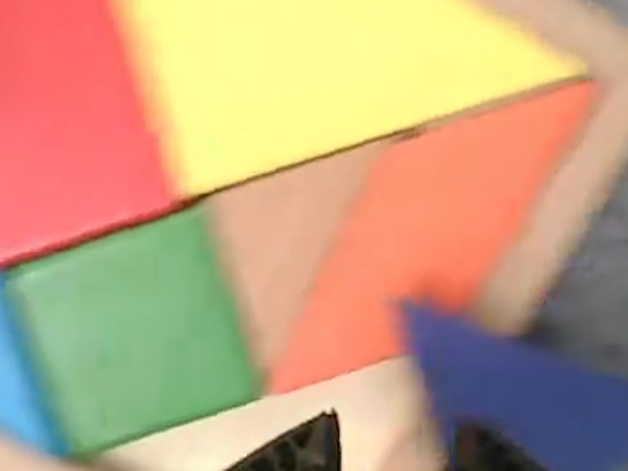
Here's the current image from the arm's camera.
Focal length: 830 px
The camera sees the dark blue triangle at column 546, row 391 at a depth of 14.3 cm.
In this image, the depth of the spot at column 214, row 360 is roughly 14.8 cm.
Going straight from the spot at column 11, row 336 to the dark blue triangle at column 546, row 391 covers 9.5 cm.
The depth at the spot at column 625, row 17 is 14.7 cm.
